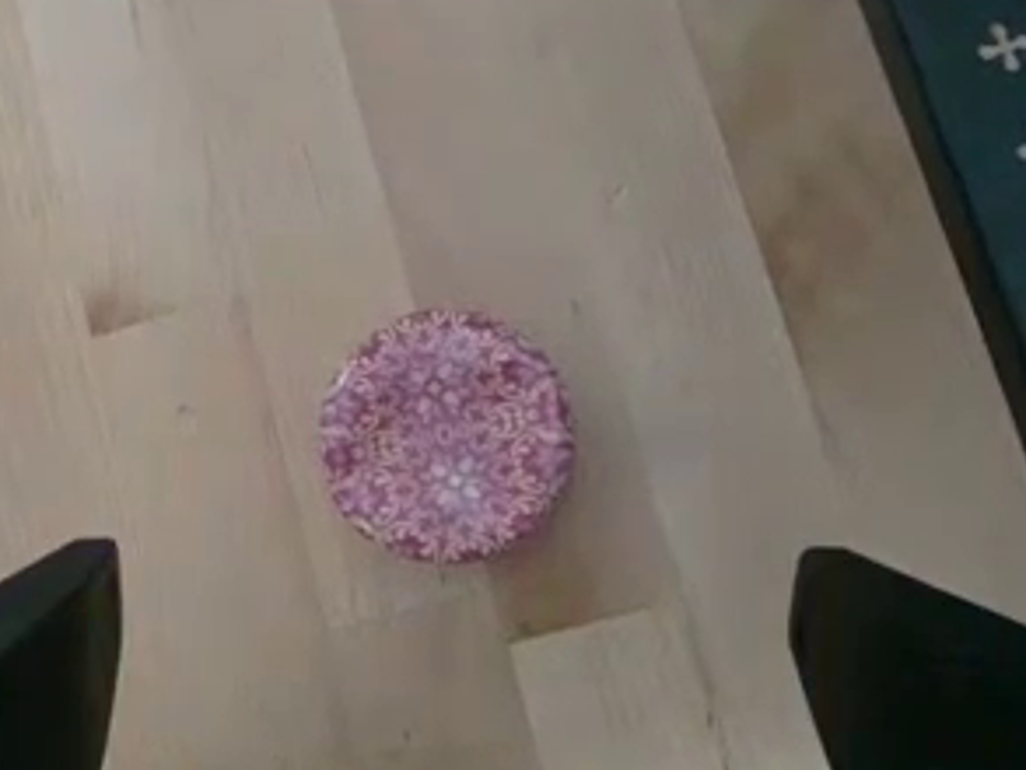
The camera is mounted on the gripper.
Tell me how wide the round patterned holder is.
6.0 cm wide.
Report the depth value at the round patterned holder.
I'd say 27.3 cm.
